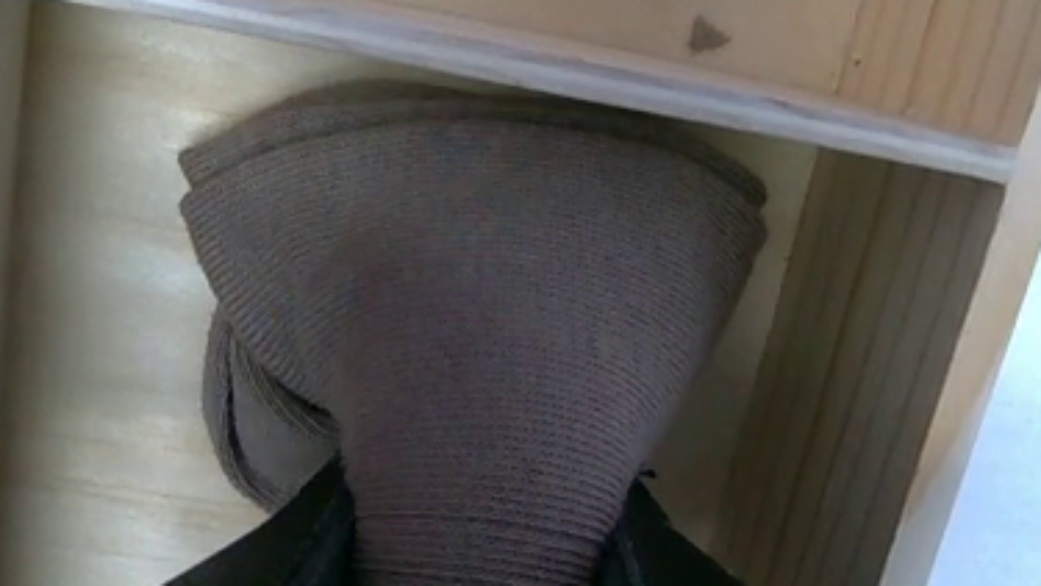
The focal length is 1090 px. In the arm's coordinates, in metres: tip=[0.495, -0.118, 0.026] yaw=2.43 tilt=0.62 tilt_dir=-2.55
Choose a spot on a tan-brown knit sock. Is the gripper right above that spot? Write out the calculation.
Tan-brown knit sock: pixel (478, 290)
Spot straight below the gripper: (491, 466)
Offset right in the picture ≈ -0.004 m
Offset up in the picture ≈ 0.029 m
Picture right, in the arm's axes = (cos(yaw), sin(yaw)) = (cos(2.43), sin(2.43)) = (-0.757, 0.653)
Picture up, in the arm's axes = (-sin(yaw), cos(yaw)) = (-0.653, -0.757)
Move = offset right · picture right + offset up · picture up = -0.004 · (-0.757, 0.653) + 0.029 · (-0.653, -0.757) = (-0.016, -0.025) m
New position = tip + move = (0.495, -0.118) + (-0.016, -0.025) = (0.479, -0.143) m
Length of the move = √((-0.016)² + (-0.025)²) = 0.030 m
Lined up (within 0.02 m)? 0.030 ≥ 0.02, so no
